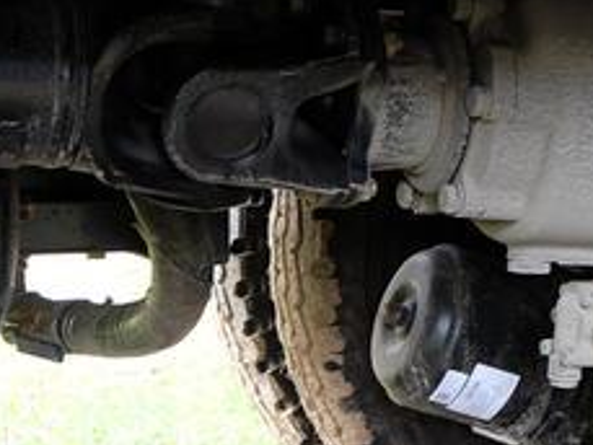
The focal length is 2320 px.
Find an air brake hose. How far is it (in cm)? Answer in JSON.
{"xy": [141, 316], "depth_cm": 211.7}
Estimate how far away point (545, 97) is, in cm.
185.9
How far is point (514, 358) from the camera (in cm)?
211.8
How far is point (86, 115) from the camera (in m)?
1.715
